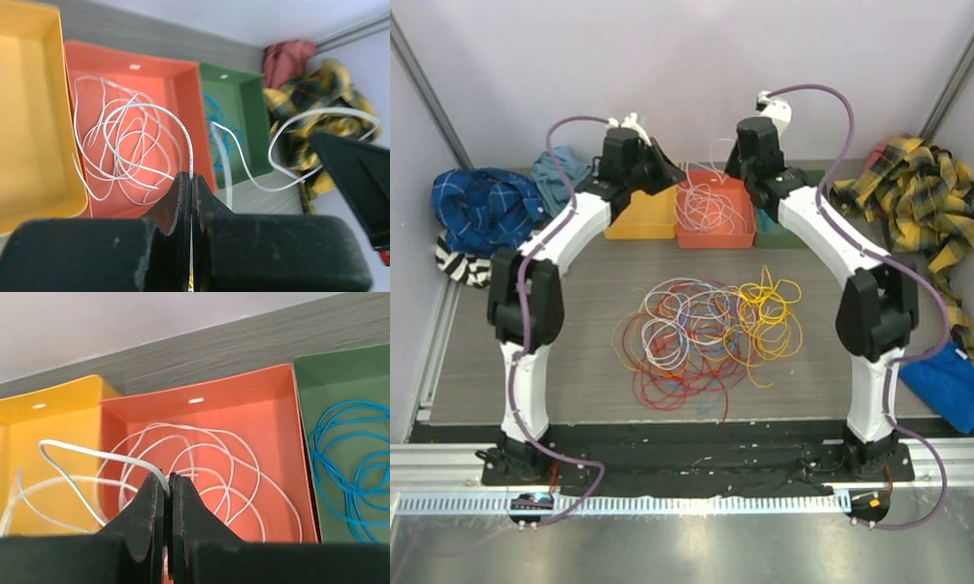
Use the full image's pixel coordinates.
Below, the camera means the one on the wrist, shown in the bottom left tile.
Operator: I want to know how far the point at (305, 519) is from the point at (194, 370). Measure in inches.
Robot: 7.7 inches
Operator: ok so the point at (47, 447) and the point at (305, 519), which one is further away from the camera in this shot
Robot: the point at (47, 447)
Operator: What's the length of the vector from the point at (381, 516) to the point at (318, 384)? Measure in inches.
Robot: 5.2 inches
Operator: Can you measure the point at (312, 369) to the point at (47, 447)? Measure in inches.
Robot: 12.1 inches
Operator: Give me the depth of the point at (103, 337). Measure in inches.
Robot: 16.7 inches
Operator: How far into the scene is the point at (312, 369), counting from the camera? Measure in inches.
Robot: 13.3 inches
Operator: Could you estimate how far the point at (318, 384) is from the camera? Measure in inches.
Robot: 14.5 inches
